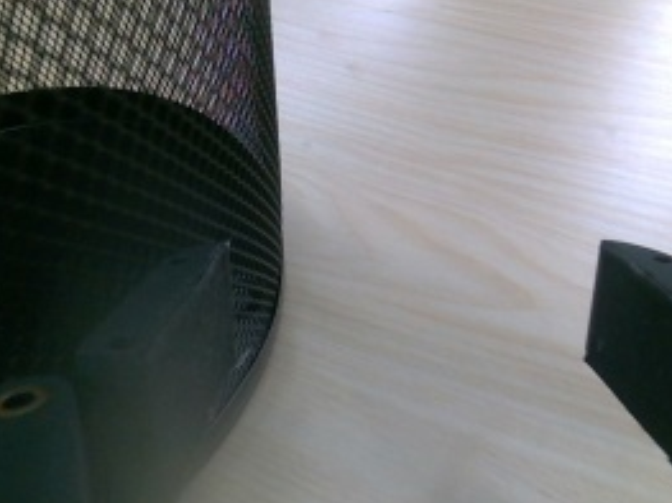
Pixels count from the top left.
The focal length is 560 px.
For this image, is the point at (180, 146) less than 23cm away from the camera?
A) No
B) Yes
B)
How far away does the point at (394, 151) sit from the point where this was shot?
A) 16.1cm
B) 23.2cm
B)
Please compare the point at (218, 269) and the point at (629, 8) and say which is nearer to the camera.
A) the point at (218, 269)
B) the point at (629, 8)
A)
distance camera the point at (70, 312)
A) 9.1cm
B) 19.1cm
A)
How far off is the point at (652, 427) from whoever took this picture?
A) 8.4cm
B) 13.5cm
A)
